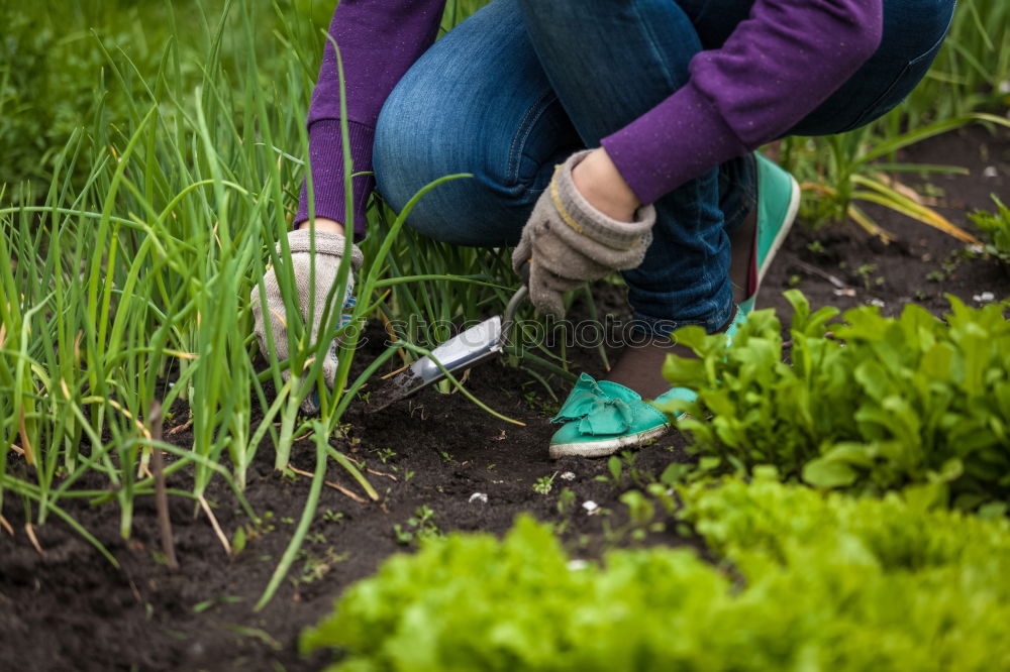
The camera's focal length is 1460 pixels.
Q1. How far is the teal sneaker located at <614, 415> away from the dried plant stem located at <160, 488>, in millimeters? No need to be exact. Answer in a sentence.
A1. From the teal sneaker located at <614, 415> to the dried plant stem located at <160, 488> it is 384 millimetres.

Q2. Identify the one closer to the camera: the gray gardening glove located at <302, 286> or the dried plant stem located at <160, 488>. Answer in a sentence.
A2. Between the gray gardening glove located at <302, 286> and the dried plant stem located at <160, 488>, the one more in the foreground is the dried plant stem.

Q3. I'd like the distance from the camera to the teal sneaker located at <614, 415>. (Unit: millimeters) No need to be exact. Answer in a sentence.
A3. Measured from the camera, the teal sneaker located at <614, 415> is 1175 millimetres away.

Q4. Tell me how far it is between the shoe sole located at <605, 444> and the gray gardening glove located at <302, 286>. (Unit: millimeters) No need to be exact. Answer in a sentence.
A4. The distance from the shoe sole located at <605, 444> to the gray gardening glove located at <302, 286> is 272 millimetres.

